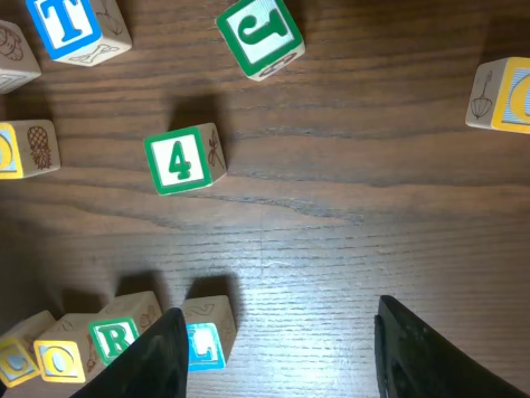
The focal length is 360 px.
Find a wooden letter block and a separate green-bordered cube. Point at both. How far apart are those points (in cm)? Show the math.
Wooden letter block: pixel (524, 89), depth ~ 15.0 cm
Separate green-bordered cube: pixel (114, 333), depth ~ 20.8 cm
Gap in the image plane ~ 23.2 cm
Depth gap = 20.8 - 15.0 = 5.8 cm
Distance = sqrt(gap in the image plane**2 + depth gap**2) = sqrt(23.2**2 + 5.8**2) = 23.9 cm
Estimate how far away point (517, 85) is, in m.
0.150
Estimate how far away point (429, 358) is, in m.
0.064
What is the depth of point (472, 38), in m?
0.176
